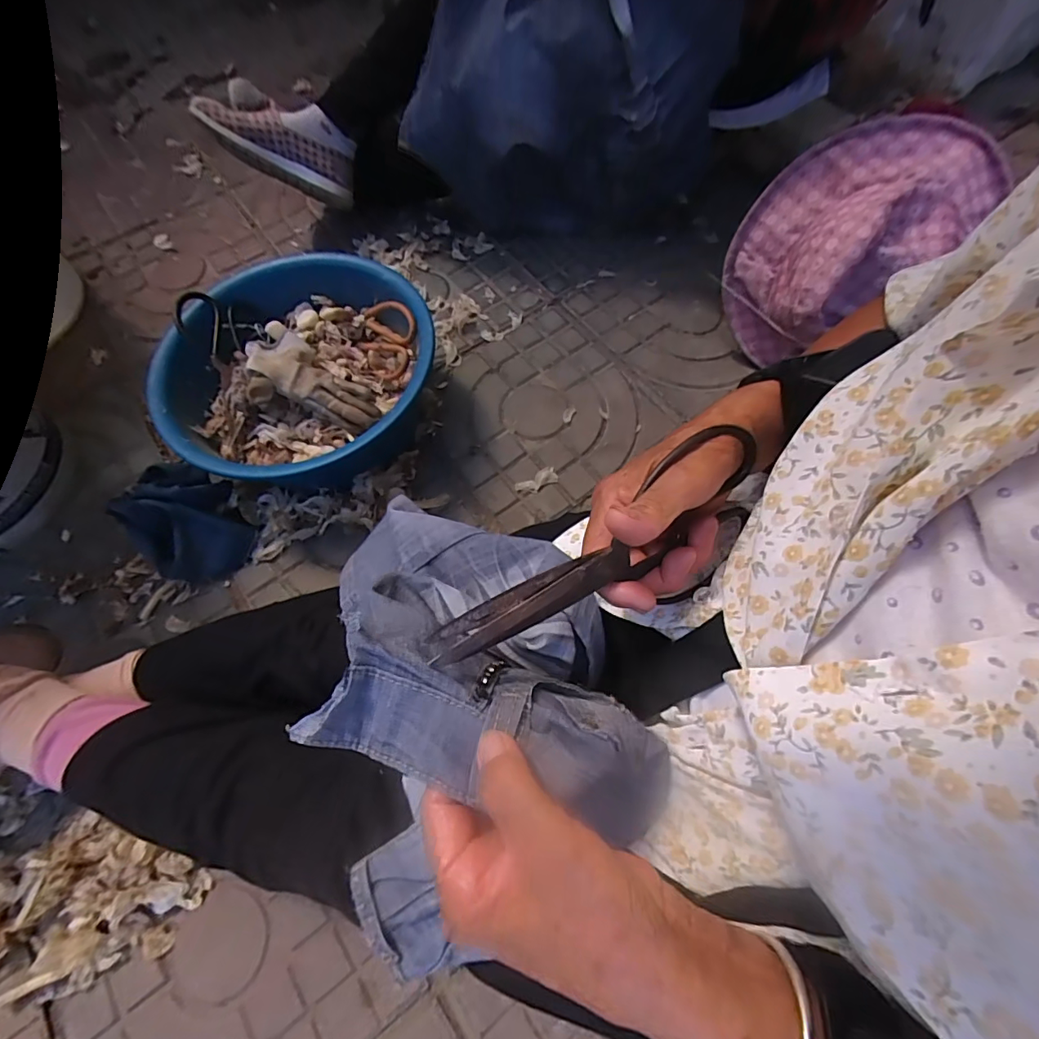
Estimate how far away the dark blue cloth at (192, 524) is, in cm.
60.9
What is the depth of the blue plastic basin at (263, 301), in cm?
65.0
